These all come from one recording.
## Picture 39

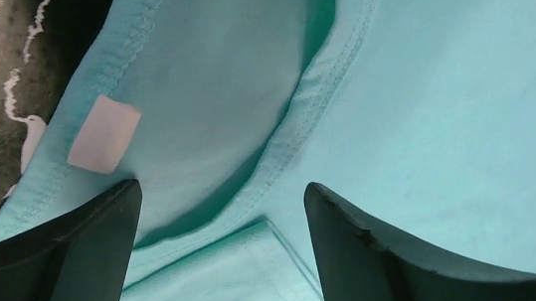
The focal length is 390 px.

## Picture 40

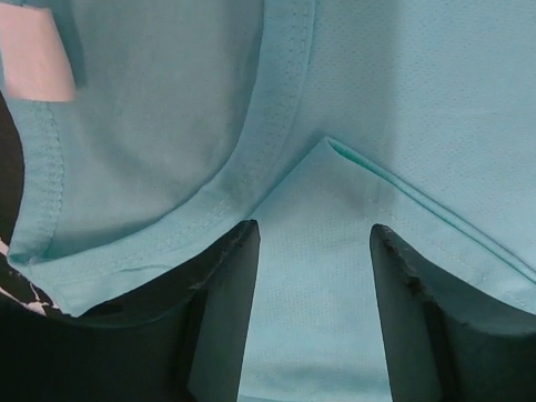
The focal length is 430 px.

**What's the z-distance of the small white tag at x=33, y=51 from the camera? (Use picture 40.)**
It's 11.4cm away.

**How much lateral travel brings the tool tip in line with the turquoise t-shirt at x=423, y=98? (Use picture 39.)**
8.4cm to the right to line up with the turquoise t-shirt at x=423, y=98.

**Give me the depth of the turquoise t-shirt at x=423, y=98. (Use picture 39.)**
The turquoise t-shirt at x=423, y=98 sits about 16.1cm away.

